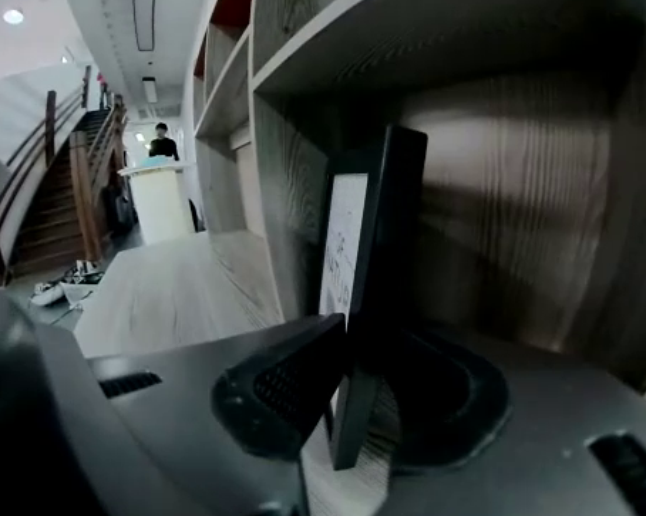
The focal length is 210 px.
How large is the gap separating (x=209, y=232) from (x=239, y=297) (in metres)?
0.480

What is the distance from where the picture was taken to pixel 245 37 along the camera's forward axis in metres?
0.143

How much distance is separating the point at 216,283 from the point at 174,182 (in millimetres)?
1267

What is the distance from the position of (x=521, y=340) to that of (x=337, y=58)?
0.965 feet

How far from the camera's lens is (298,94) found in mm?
167

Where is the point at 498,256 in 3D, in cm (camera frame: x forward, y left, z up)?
(15.5, -15.5, -0.6)

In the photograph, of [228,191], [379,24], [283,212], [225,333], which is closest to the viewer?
[379,24]

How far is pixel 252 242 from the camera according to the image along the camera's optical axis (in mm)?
625

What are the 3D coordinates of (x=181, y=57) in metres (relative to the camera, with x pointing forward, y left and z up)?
(2.051, 2.232, 2.700)

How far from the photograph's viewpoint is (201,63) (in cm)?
45.0

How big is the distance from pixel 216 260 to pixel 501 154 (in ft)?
1.894

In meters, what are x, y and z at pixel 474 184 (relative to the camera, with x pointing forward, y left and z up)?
(0.150, -0.132, 0.060)

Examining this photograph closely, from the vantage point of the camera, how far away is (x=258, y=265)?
0.477m

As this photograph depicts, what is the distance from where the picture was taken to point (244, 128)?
0.533m

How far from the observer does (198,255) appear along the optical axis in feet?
1.868

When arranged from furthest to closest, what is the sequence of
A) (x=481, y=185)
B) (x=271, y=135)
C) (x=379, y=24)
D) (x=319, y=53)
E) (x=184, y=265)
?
(x=184, y=265), (x=271, y=135), (x=481, y=185), (x=319, y=53), (x=379, y=24)

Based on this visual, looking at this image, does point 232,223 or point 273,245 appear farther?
point 232,223

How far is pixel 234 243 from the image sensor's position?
62.6 centimetres

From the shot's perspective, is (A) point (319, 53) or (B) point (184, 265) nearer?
(A) point (319, 53)

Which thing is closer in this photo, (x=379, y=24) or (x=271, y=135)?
(x=379, y=24)

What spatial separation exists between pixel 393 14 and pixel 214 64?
48.0cm

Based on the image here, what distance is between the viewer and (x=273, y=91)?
6.08 inches

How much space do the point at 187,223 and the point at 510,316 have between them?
175.0 centimetres
